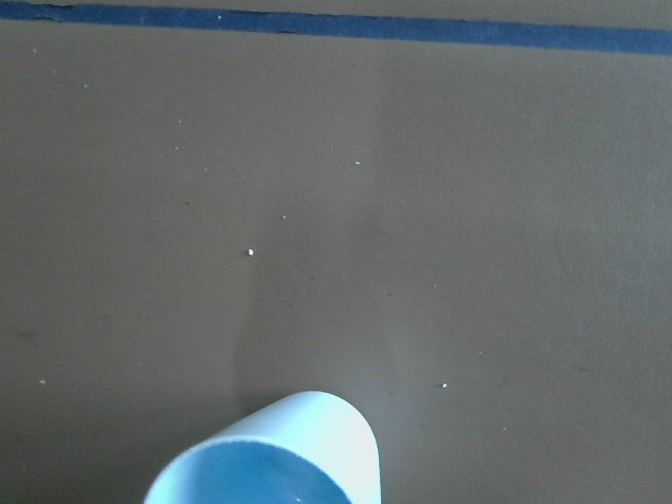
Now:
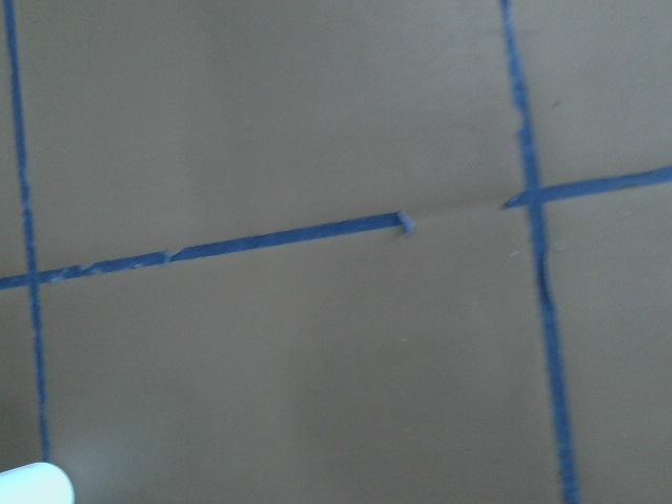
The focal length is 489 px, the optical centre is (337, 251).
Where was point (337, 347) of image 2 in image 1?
out of view
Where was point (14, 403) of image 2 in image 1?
out of view
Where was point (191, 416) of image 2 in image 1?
out of view
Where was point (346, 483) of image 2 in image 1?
out of view
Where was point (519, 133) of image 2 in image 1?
out of view
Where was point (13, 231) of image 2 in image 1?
out of view
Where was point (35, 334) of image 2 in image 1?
out of view
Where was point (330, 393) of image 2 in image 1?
out of view
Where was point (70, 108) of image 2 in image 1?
out of view
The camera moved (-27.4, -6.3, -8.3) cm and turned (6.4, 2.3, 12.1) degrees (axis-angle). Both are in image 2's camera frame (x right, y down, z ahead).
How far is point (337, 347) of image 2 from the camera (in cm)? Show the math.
In image 1: out of view, so can't triangulate
Estimated depth ≈ 35.0 cm
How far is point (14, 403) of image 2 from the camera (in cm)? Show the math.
In image 1: out of view, so can't triangulate
Estimated depth ≈ 38.6 cm
